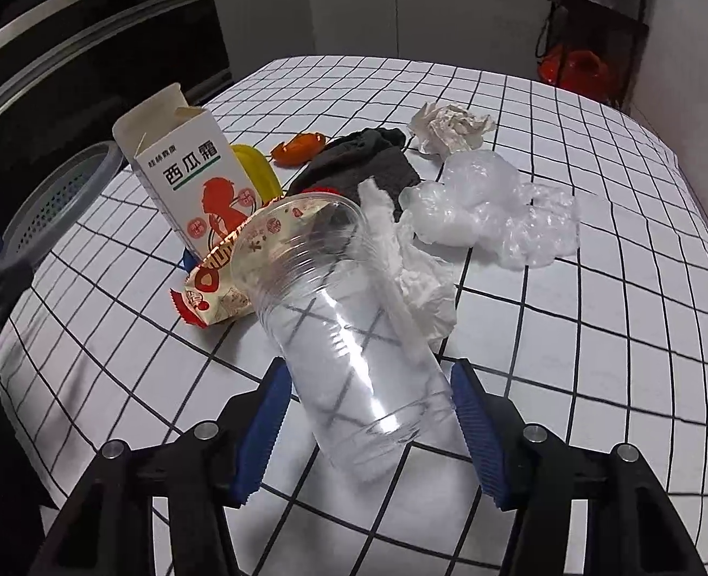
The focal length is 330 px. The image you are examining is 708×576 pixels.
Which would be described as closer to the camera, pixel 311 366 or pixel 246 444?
pixel 246 444

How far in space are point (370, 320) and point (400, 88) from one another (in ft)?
1.265

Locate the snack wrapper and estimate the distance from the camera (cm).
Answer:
(221, 277), 16.2 cm

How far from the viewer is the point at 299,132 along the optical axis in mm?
327

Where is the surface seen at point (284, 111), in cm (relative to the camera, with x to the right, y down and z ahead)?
(-8.9, -22.2, 37.1)

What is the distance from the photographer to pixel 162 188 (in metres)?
0.129

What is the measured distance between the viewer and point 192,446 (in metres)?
0.068

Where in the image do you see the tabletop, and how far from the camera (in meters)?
(612, 354), 0.150 meters

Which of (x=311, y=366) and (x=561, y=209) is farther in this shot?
(x=561, y=209)

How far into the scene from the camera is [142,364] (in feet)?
0.580

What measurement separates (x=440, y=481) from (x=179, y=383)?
14.8cm

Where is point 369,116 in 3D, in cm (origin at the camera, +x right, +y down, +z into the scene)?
(1.5, -19.0, 33.5)

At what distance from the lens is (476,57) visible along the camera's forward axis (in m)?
0.914

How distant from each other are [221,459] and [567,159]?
362mm

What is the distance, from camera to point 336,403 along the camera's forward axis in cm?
11.2

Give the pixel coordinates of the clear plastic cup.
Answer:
(346,321)

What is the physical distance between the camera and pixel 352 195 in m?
0.220

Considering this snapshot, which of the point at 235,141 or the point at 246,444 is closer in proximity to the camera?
the point at 246,444

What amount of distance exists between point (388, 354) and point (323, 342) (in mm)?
24

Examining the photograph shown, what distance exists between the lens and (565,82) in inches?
22.88
